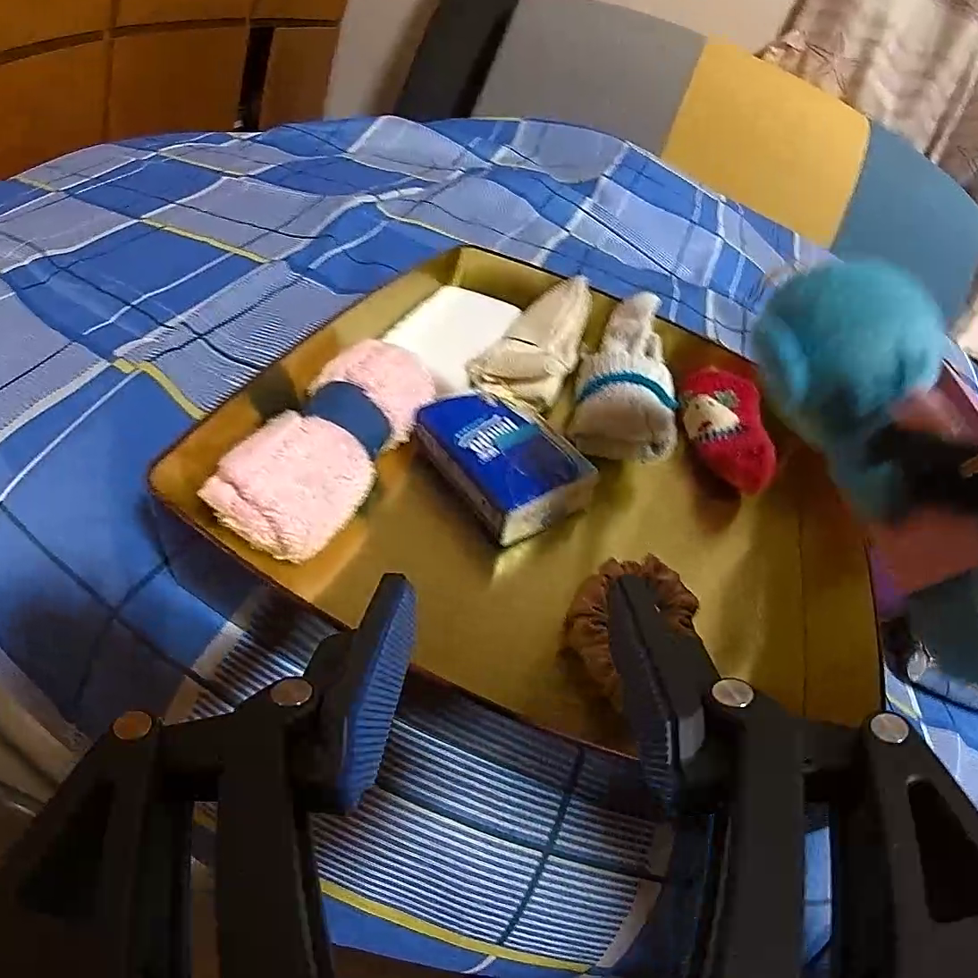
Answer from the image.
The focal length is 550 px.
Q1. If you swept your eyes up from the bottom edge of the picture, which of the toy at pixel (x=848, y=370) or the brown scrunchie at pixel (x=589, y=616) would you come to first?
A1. the brown scrunchie

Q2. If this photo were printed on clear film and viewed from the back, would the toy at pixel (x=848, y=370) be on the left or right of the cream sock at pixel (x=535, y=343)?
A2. left

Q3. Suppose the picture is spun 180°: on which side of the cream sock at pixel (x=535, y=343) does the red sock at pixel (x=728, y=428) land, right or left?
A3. left

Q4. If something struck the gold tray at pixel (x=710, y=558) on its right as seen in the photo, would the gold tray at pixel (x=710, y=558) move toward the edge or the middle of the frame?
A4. the middle

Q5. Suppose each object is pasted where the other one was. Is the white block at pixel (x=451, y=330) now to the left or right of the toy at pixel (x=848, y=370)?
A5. right

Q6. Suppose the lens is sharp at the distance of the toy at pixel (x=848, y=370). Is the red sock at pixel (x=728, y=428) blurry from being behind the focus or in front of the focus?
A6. behind the focus

